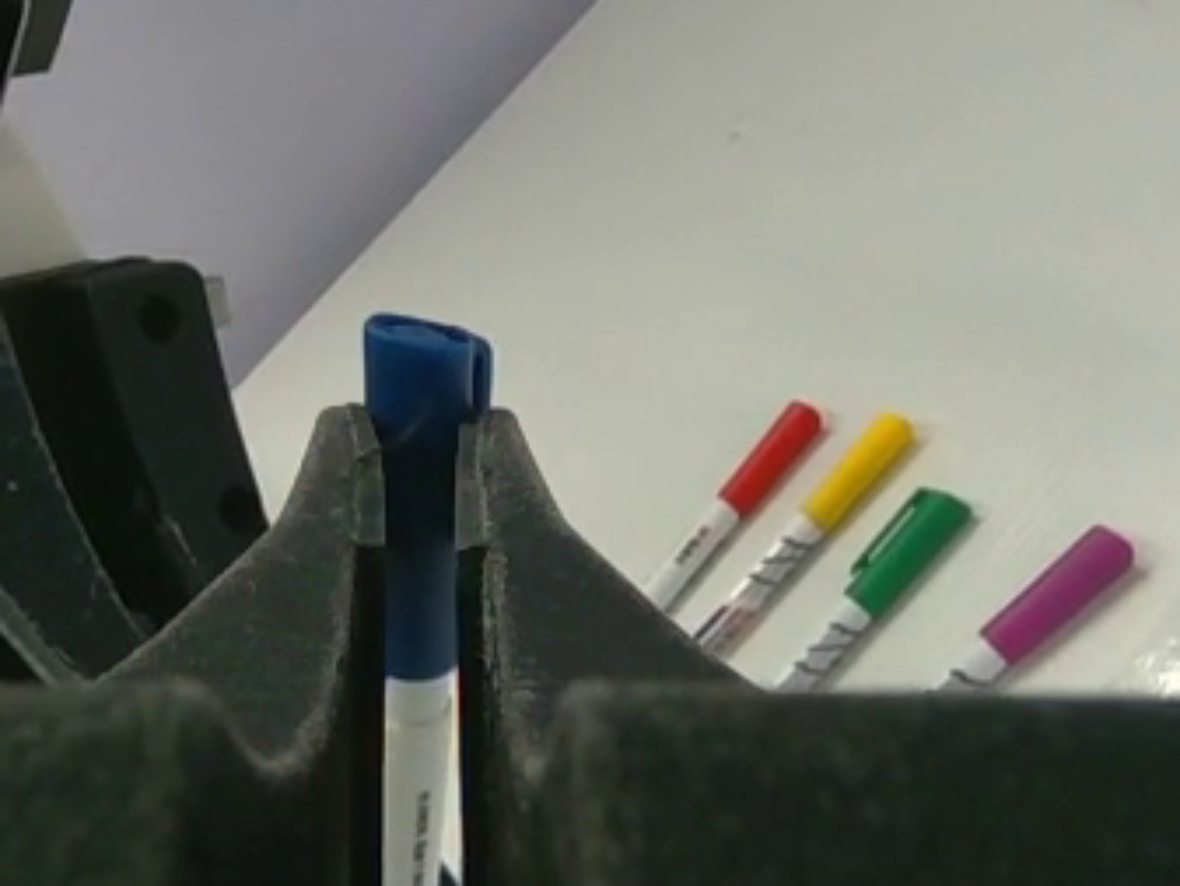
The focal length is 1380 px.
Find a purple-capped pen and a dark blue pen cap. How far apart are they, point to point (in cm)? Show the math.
Purple-capped pen: pixel (1101, 555), depth ≈ 33.8 cm
Dark blue pen cap: pixel (425, 369), depth ≈ 13.7 cm
Offset across the image ≈ 17.5 cm
Depth offset = 33.8 - 13.7 = 20.1 cm
Straight-line distance = sqrt(offset across the image^2 + depth offset^2) = sqrt(17.5^2 + 20.1^2) = 26.7 cm
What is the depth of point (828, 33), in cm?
62.4
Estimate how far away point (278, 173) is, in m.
0.81
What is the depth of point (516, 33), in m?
0.85
